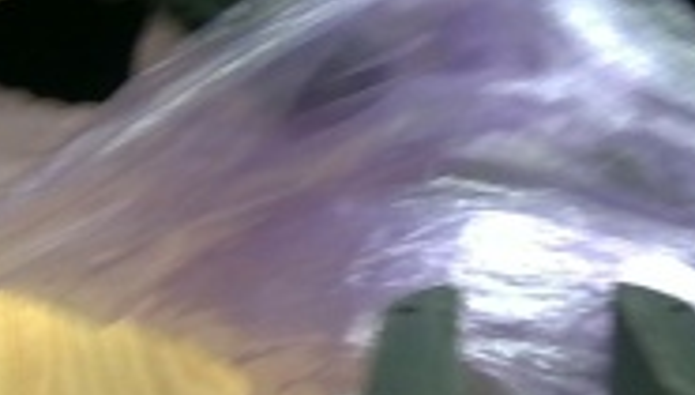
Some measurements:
* **estimated depth of the point at (50, 389):** 14 inches
* **the point at (163, 99) distance to camera:** 6 inches
* **the point at (313, 58) observed depth:** 5 inches
* **sensor-to-point at (636, 235) distance:** 5 inches
* **the point at (167, 129) camera depth:** 6 inches
* **direct distance the point at (167, 129)–the point at (636, 235):** 3 inches
* **depth to the point at (178, 144):** 6 inches
* **the point at (584, 171) to the point at (178, 144) dist:** 3 inches
